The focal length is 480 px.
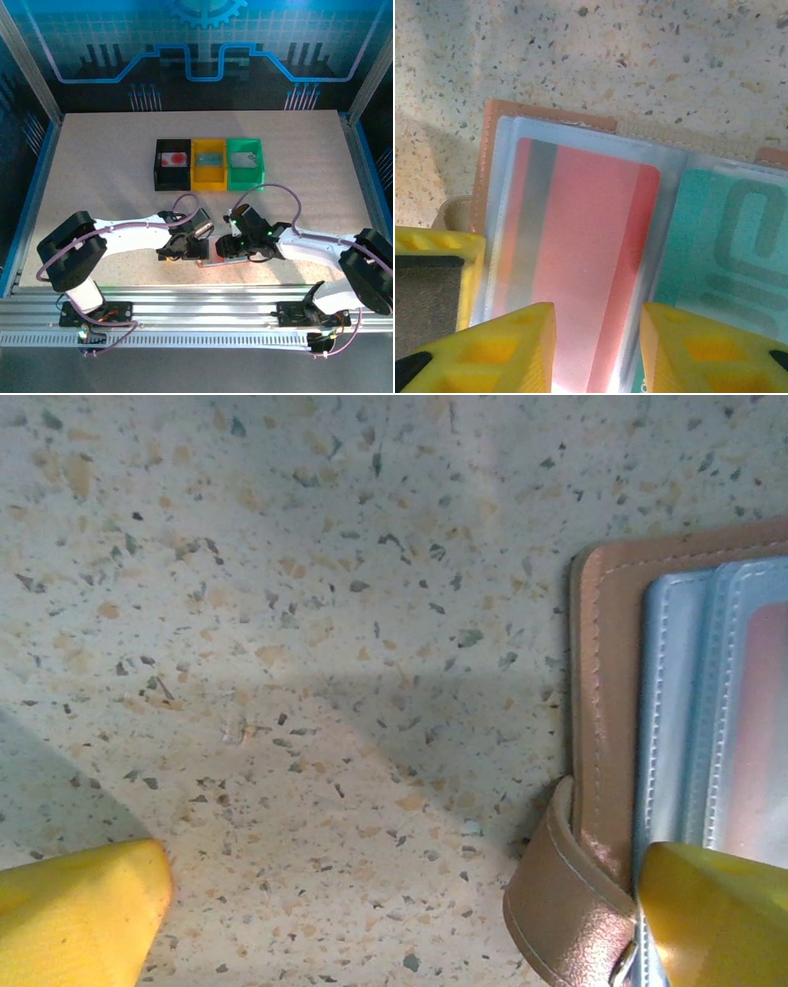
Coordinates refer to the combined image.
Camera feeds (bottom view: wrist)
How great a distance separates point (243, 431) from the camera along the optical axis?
70 millimetres

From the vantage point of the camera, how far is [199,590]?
3.02 inches

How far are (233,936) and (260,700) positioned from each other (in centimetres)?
5.3

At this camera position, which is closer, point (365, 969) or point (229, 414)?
point (229, 414)

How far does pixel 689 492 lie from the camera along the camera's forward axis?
77 millimetres

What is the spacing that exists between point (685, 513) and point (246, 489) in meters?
0.071

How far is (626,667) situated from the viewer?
0.273 feet

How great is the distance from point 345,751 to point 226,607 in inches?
1.27

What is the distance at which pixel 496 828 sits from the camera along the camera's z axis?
9.5cm

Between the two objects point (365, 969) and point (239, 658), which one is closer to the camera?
point (239, 658)

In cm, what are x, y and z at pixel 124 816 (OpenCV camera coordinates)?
(-5.0, 2.4, 8.9)

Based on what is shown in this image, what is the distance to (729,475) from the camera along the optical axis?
7.7 cm

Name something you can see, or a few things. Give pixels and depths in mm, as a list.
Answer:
- table (308, 641): 81 mm

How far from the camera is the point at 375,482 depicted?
0.074 m

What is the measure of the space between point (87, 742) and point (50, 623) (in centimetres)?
2.1

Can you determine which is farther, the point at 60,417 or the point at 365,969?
the point at 365,969

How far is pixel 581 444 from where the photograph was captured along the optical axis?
0.242 feet

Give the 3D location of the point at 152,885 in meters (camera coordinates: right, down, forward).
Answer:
(-0.046, 0.037, 0.090)
